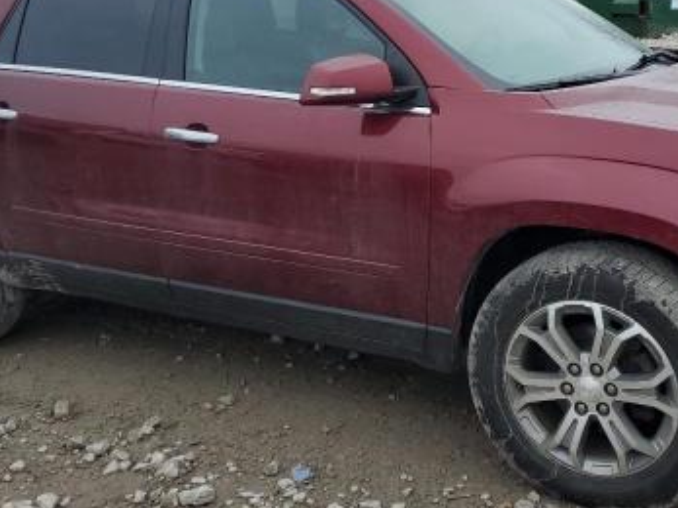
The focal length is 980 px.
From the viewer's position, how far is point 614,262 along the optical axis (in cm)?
278

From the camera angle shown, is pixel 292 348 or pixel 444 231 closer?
pixel 444 231

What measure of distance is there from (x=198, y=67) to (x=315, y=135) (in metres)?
0.60

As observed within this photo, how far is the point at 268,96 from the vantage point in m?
3.37

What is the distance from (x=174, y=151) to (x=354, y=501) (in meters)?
1.36

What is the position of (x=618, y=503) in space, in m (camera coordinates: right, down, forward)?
(0.84, 0.75, 2.93)

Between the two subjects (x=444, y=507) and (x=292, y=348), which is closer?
(x=444, y=507)

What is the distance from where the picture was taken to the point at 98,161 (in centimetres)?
373

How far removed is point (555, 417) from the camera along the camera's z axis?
3.06 metres

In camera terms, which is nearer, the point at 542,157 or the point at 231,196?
the point at 542,157

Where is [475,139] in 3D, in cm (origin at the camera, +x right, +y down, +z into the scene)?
(42, -35, 297)

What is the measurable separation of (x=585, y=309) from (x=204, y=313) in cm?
151

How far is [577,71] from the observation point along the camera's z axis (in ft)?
11.0

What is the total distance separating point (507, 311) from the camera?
2954 mm

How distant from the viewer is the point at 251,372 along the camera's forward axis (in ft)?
13.5

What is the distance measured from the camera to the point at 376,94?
118 inches

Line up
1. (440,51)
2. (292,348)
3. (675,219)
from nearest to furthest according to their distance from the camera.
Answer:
(675,219) < (440,51) < (292,348)

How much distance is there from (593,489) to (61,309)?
2.95m

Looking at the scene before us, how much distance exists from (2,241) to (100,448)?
1.08 m

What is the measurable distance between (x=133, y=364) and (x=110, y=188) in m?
0.90

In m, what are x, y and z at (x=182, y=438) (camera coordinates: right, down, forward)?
(-0.56, 0.66, 3.62)

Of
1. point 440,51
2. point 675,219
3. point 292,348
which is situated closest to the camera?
point 675,219

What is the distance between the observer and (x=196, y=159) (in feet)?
11.4
